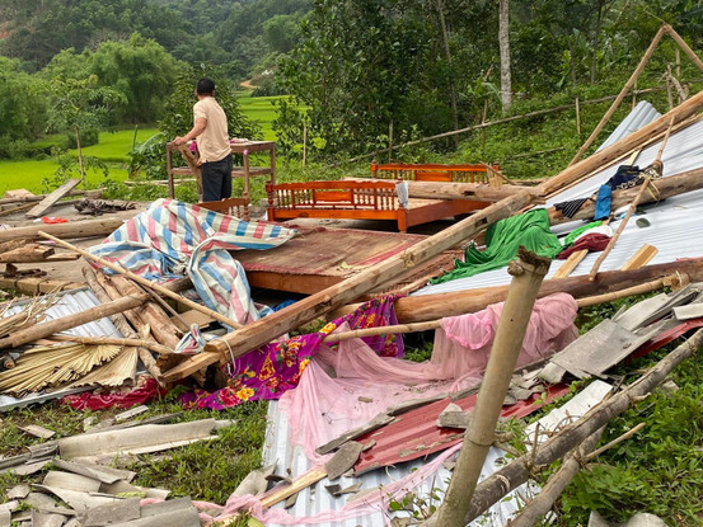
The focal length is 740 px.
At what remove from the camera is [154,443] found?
4.26 m

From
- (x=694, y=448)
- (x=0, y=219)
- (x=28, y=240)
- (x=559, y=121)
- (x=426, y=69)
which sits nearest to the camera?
(x=694, y=448)

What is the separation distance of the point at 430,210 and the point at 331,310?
315 centimetres

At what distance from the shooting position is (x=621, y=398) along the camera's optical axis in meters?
3.08

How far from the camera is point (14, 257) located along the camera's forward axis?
21.4 feet

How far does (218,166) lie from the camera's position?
26.6 ft

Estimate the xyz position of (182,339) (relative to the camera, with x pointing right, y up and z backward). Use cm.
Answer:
(-120, -54, -519)

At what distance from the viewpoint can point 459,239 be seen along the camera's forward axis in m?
5.46

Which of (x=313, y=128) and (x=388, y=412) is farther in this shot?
(x=313, y=128)

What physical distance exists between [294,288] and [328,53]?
1049 centimetres

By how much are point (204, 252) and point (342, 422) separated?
8.45 feet

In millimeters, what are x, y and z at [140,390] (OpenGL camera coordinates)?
(-1434, -863, -4952)

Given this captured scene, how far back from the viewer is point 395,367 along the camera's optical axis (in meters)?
4.80

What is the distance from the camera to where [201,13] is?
214 feet

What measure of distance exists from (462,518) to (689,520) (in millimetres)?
1259

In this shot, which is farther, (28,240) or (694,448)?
(28,240)

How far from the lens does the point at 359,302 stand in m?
5.26

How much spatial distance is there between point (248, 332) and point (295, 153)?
1192 centimetres

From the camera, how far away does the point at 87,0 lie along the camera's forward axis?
161 feet

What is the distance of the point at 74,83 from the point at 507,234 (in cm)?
1993

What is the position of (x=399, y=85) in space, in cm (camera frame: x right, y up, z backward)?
(105, 392, -1651)

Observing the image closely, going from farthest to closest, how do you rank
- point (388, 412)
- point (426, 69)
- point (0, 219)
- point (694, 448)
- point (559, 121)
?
1. point (426, 69)
2. point (559, 121)
3. point (0, 219)
4. point (388, 412)
5. point (694, 448)

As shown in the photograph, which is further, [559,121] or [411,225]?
[559,121]
